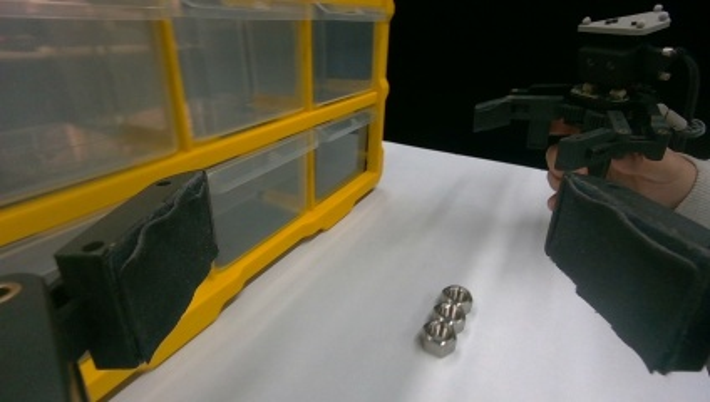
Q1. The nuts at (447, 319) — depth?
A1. 25.5cm

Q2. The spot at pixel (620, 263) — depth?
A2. 7.1cm

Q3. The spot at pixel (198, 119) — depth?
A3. 21.6cm

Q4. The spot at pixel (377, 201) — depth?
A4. 43.1cm

